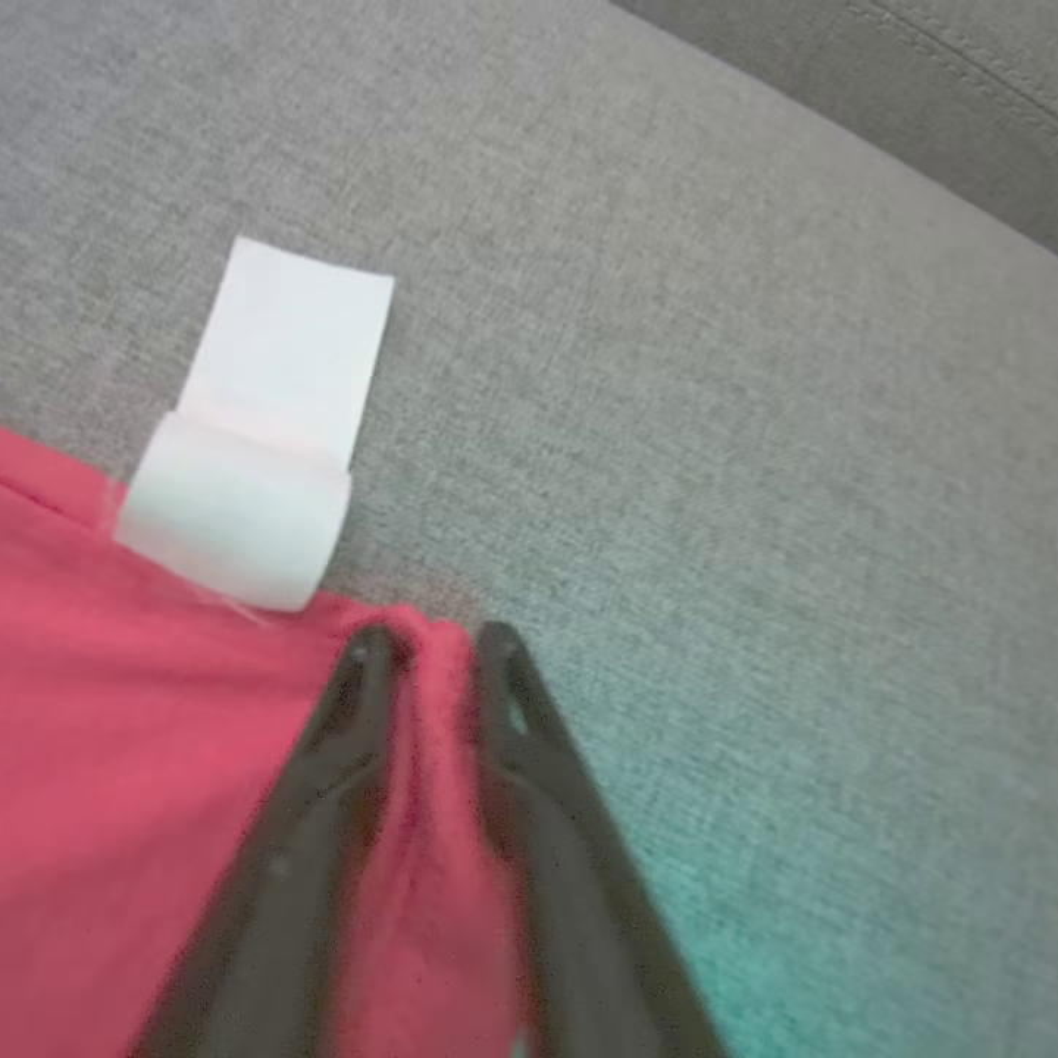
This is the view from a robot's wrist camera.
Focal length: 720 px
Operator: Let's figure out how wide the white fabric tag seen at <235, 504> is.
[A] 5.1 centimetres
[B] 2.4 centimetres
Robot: B
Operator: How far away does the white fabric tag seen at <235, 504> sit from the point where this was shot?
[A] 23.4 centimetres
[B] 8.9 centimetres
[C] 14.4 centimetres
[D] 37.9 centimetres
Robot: B
